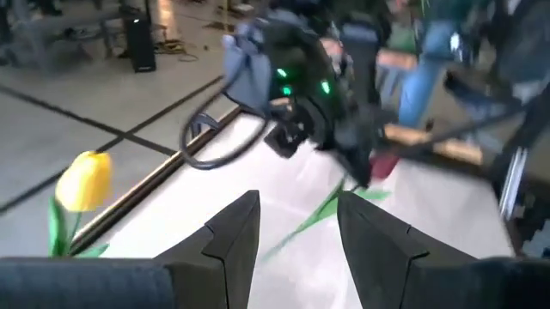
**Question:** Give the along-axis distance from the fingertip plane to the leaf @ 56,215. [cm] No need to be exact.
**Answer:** Approx. 9 cm

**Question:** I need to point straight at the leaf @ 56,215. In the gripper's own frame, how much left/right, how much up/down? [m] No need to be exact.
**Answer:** 0.18 m left; 0.06 m down

